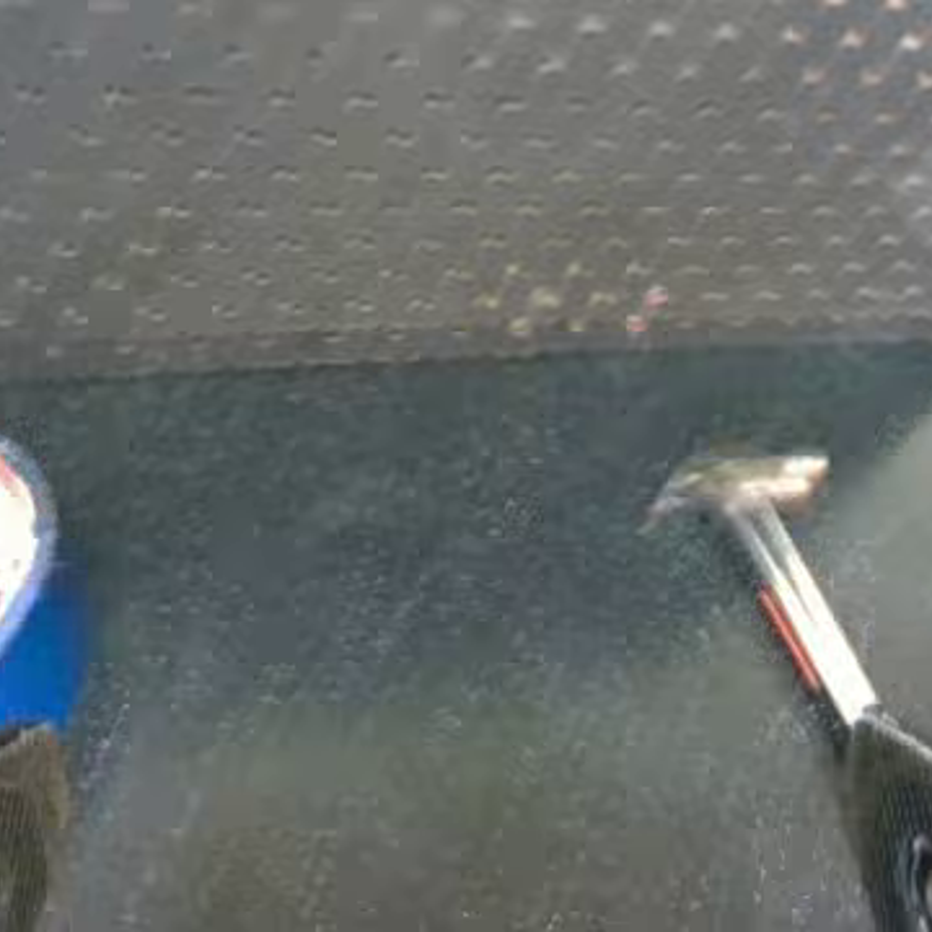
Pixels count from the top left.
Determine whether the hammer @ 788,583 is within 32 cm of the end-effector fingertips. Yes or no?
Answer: yes
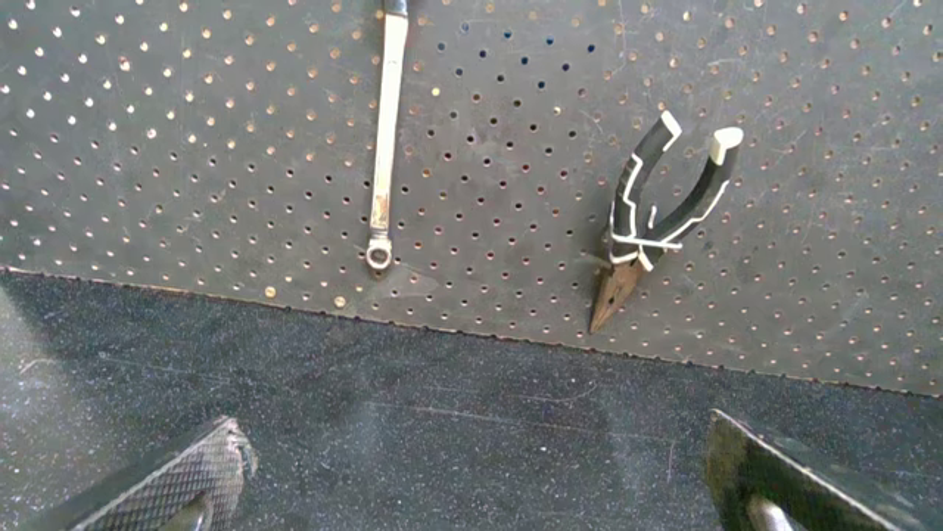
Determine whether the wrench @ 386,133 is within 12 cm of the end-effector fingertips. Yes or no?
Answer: no
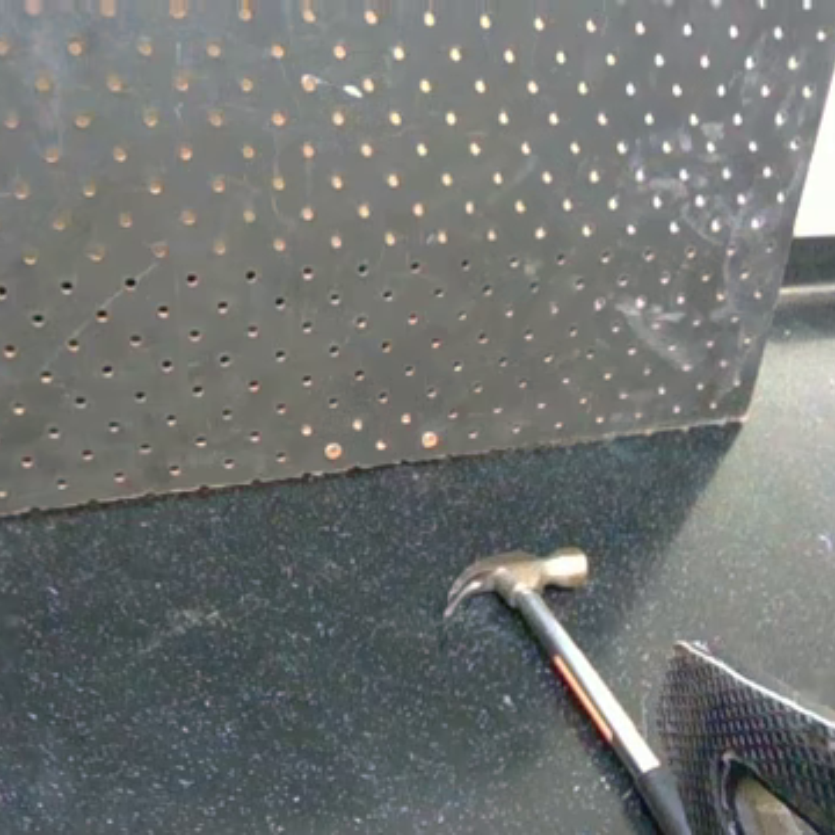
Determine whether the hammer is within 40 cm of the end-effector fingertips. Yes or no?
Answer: yes
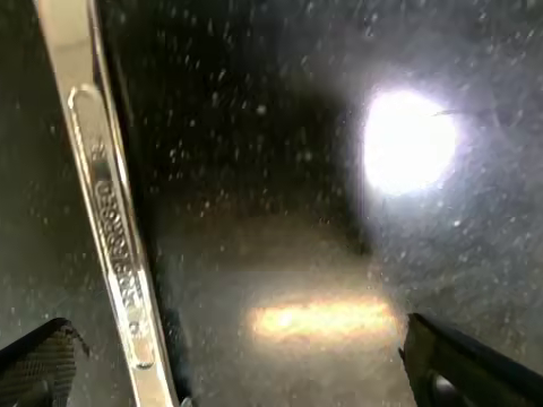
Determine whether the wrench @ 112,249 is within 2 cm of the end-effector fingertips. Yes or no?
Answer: no
